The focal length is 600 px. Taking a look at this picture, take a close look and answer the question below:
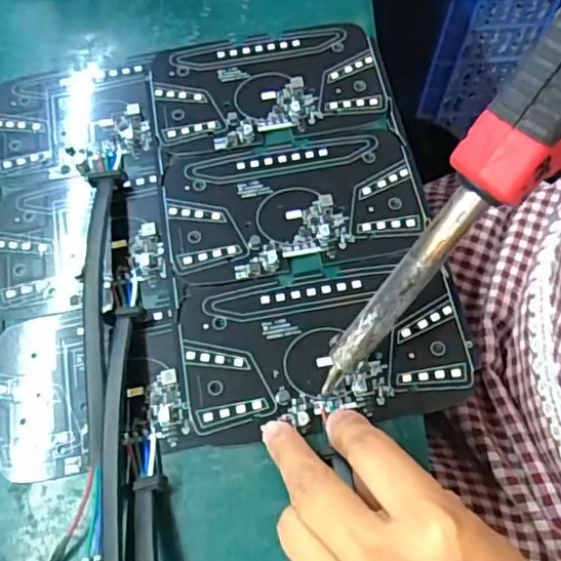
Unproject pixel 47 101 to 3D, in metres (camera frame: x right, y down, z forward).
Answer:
(-0.136, -0.104, 0.354)

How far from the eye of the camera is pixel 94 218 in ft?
1.043

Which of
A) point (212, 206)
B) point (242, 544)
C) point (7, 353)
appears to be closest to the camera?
point (242, 544)

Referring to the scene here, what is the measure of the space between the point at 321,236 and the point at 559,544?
8.19 inches

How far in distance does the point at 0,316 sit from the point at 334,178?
0.606 feet

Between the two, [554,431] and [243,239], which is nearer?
[243,239]

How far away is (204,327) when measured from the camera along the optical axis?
0.946 feet

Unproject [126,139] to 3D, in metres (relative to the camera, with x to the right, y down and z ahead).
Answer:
(-0.086, -0.078, 0.339)

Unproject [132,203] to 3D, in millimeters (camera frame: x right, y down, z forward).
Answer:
(-79, -41, 324)

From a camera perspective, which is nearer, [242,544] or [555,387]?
[242,544]

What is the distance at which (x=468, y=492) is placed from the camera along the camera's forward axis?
1.146 ft

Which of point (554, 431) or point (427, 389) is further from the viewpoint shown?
point (554, 431)

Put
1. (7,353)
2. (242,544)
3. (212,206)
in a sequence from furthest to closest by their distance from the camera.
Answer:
(212,206) → (7,353) → (242,544)

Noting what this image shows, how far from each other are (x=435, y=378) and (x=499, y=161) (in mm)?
109

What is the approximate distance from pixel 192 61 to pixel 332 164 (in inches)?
4.27

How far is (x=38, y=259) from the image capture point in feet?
1.022

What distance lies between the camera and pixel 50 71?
36.3 centimetres

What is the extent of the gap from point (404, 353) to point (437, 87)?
2.711 ft

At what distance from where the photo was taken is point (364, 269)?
29.9 cm

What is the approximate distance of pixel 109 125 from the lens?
1.132ft

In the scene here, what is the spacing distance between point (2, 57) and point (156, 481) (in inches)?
10.81

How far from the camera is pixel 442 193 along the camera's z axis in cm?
52.4

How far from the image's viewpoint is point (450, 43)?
2.978 feet
